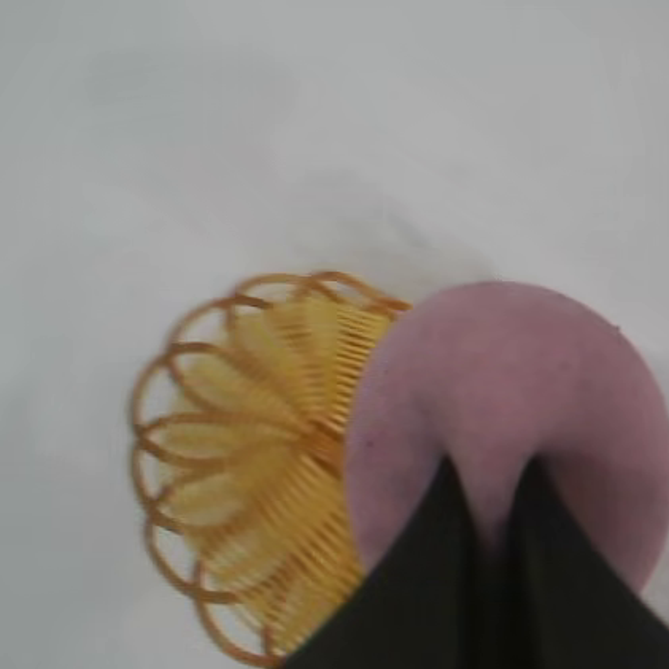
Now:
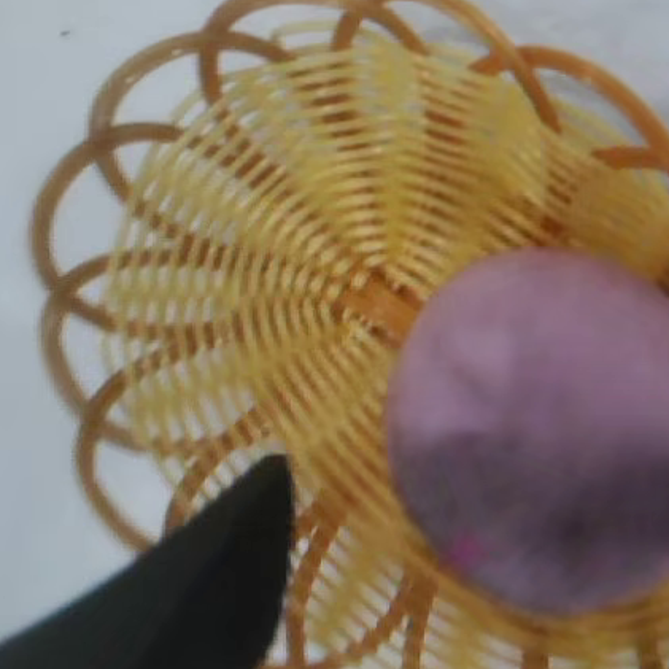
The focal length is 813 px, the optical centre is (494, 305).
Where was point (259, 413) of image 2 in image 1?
[248, 514]
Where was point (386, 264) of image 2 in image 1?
[323, 418]
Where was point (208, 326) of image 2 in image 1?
[221, 459]
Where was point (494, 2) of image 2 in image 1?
[385, 272]
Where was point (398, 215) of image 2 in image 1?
[329, 389]
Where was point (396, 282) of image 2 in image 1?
[328, 428]
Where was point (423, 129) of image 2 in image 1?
[341, 340]
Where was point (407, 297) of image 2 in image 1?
[336, 438]
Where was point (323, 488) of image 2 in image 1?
[285, 555]
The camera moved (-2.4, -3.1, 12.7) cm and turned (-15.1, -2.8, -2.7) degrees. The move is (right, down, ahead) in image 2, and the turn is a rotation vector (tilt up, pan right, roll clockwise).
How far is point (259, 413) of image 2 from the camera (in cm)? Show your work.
Same point in image 1: (248, 514)
Lens distortion: small
With the camera's turn undone = (248, 514) rotated by (15.1, 2.8, 2.7) degrees = (293, 284)
Disparity in y = 284 - 413 = -129 px
Pixels from centre = 284 - 305 = -21 px
Depth = (focal length * move down - pixels from centre * move ahead) / disparity = (813 * (-3.1) - (-21) * 12.7) / (-129) = (-2520.3 - (-266.7)) / (-129) = -2253.6 / (-129) = 17.5 cm
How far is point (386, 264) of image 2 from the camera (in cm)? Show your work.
Same point in image 1: (323, 418)
Lens distortion: small
With the camera's turn undone = (323, 418) rotated by (15.1, 2.8, 2.7) degrees = (364, 195)
Disparity in y = 195 - 264 = -69 px
Pixels from centre = 195 - 305 = -110 px
Depth = (focal length * move down - pixels from centre * move ahead) / disparity = (813 * (-3.1) - (-110) * 12.7) / (-69) = (-2520.3 - (-1397)) / (-69) = -1123.3 / (-69) = 16.3 cm
